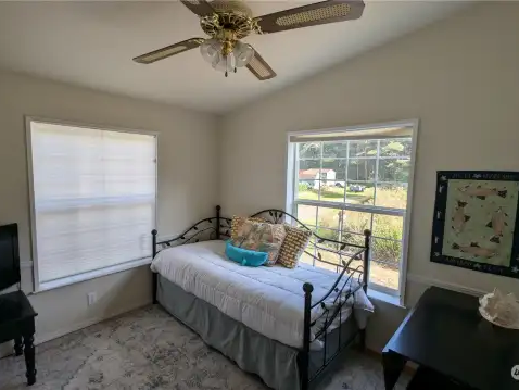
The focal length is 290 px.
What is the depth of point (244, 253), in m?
2.582
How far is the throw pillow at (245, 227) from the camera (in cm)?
310.5
